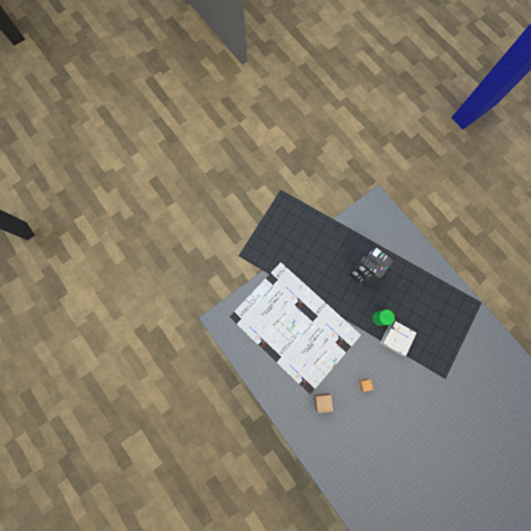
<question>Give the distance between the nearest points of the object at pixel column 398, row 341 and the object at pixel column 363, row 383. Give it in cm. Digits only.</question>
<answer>10</answer>
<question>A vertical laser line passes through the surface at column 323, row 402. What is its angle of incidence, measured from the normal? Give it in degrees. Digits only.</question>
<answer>0</answer>
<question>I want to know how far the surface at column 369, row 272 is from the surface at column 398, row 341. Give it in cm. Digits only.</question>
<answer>21</answer>
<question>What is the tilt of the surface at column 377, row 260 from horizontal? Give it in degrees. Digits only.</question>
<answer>0</answer>
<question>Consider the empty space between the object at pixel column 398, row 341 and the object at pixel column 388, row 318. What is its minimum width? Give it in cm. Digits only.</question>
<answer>1</answer>
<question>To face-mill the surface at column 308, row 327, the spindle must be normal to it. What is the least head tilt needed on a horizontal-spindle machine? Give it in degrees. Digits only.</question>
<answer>90</answer>
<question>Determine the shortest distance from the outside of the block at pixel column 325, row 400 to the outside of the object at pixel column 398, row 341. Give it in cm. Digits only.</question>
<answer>19</answer>
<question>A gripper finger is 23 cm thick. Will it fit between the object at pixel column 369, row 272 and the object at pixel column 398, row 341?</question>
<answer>no</answer>
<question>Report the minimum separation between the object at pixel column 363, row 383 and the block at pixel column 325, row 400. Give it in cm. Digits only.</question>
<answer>9</answer>
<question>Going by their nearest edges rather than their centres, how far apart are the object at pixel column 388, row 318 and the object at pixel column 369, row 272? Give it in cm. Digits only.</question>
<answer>8</answer>
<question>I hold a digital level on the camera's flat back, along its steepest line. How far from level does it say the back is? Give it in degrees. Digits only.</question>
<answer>12</answer>
